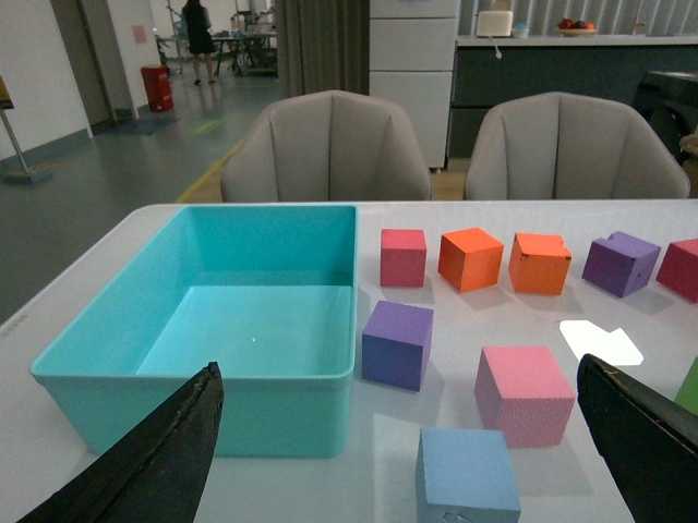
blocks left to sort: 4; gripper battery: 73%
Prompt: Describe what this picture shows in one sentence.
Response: An open teal bin and several colored blocks sit on a white table with two padded chairs behind it, and a person stands in the background of the room.

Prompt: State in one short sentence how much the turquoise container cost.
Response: I can't tell its cost from the photo.

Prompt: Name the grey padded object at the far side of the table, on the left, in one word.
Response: Chair

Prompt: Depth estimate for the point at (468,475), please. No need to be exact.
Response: 28 centimetres.

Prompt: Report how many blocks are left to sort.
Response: 4 blocks

